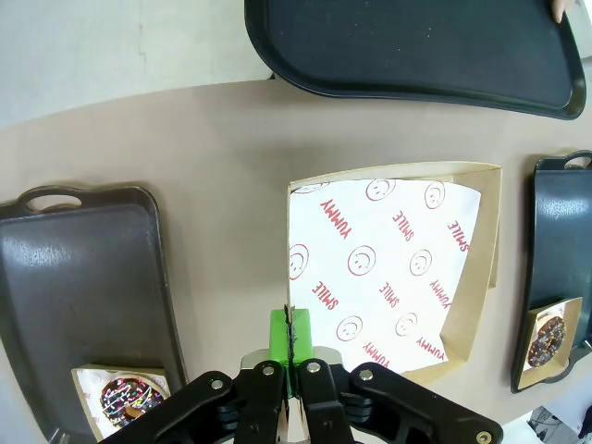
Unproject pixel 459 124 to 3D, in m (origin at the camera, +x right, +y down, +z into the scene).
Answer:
(0.209, -0.130, 0.378)

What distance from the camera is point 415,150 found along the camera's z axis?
37.6 centimetres

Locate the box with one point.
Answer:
[389,269]

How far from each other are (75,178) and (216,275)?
20.7 cm

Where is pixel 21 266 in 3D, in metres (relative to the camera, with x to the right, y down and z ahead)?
(-0.360, 0.053, 0.333)

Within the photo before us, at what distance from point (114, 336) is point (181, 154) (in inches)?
9.38

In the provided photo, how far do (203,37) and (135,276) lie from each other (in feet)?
3.17

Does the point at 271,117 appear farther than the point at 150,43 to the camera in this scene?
No

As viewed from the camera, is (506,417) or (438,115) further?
(506,417)

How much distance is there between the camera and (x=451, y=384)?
433 millimetres

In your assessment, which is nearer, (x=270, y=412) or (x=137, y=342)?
(x=270, y=412)

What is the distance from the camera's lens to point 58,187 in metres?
0.31

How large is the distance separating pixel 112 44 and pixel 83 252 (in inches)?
39.63

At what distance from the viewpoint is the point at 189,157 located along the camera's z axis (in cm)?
34.7

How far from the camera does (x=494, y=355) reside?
43.8 cm

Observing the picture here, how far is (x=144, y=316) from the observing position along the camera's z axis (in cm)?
36.2

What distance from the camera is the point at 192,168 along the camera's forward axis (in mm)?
349

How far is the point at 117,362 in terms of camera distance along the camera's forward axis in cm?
36.5
